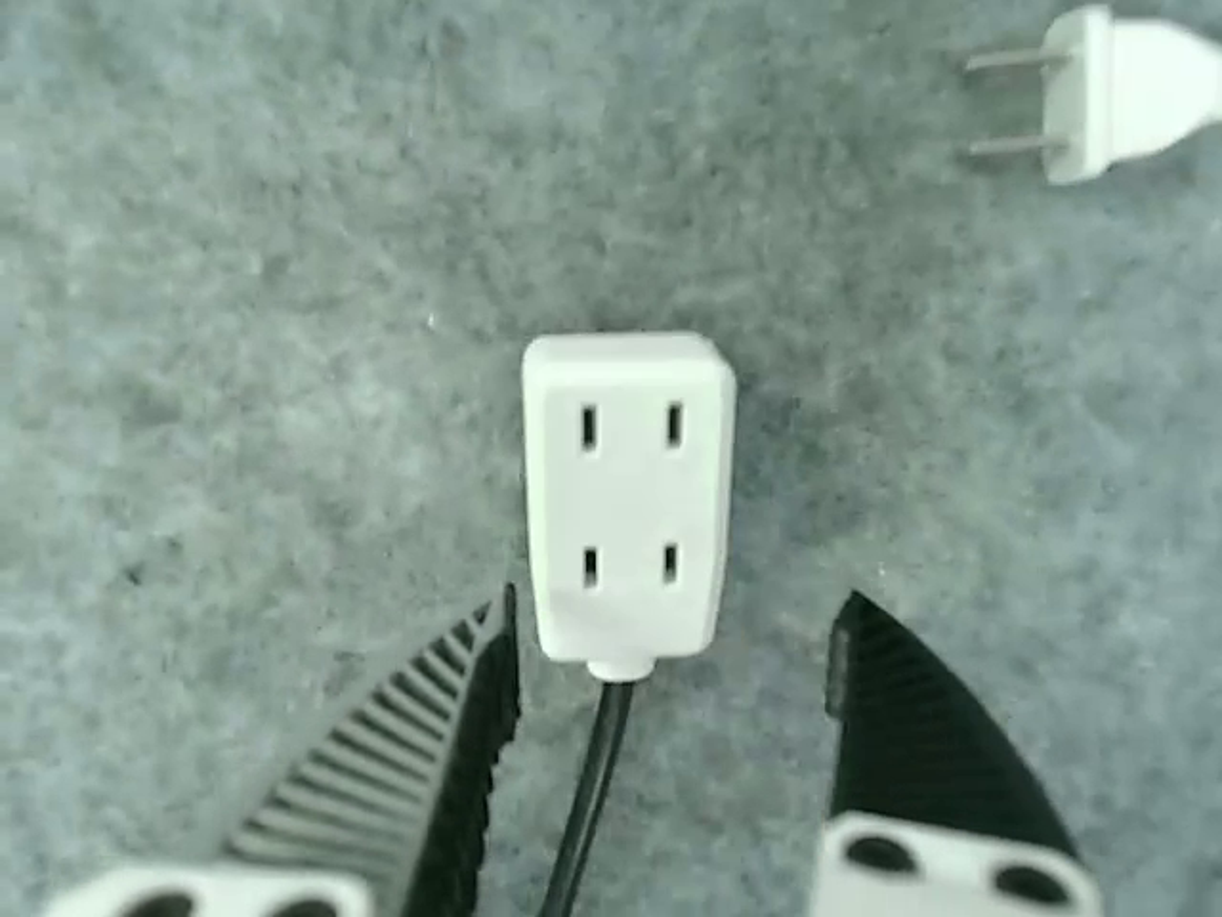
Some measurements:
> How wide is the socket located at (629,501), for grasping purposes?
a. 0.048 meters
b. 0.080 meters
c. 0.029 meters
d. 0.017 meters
c. 0.029 meters
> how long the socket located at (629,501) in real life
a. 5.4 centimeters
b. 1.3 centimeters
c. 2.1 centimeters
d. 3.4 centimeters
a. 5.4 centimeters
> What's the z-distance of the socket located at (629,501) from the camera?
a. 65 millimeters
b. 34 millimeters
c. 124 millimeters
c. 124 millimeters
